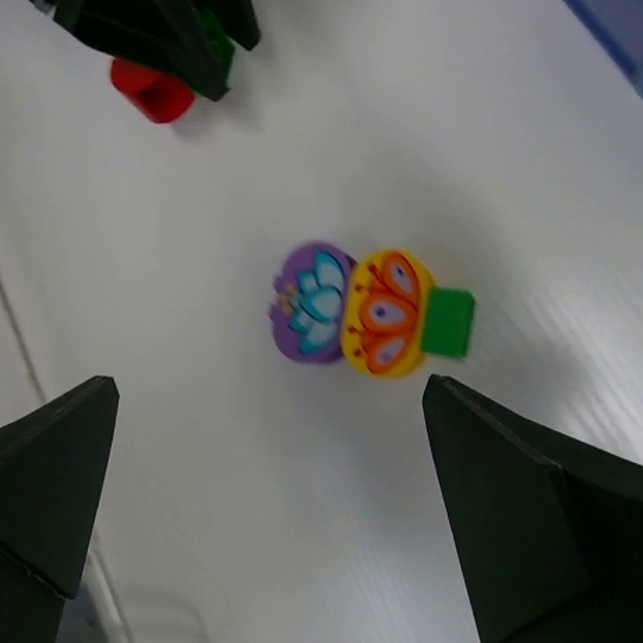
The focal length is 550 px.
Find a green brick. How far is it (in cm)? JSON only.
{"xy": [447, 325], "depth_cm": 25.3}
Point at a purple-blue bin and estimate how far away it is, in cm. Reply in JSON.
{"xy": [621, 7], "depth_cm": 23.1}
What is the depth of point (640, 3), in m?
0.216
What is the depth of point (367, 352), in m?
0.267
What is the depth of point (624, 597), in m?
0.066
